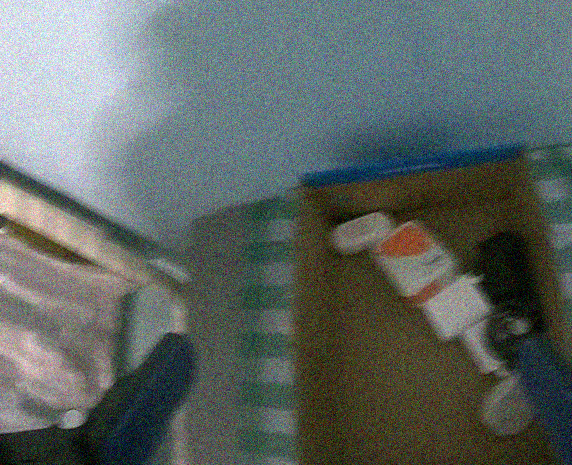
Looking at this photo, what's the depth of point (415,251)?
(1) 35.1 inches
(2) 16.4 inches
2
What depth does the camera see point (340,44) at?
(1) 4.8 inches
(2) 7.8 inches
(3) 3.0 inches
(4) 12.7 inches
4
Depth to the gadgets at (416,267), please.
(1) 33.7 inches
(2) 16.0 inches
2
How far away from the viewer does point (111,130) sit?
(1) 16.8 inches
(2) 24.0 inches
1
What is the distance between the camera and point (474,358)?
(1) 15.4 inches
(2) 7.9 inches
1
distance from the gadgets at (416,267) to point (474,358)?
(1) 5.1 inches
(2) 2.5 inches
1
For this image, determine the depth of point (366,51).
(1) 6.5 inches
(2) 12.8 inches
2
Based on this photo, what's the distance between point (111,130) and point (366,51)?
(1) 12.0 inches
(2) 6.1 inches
1
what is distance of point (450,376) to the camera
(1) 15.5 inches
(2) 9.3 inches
1
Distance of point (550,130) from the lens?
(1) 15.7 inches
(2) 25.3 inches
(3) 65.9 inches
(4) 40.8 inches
1
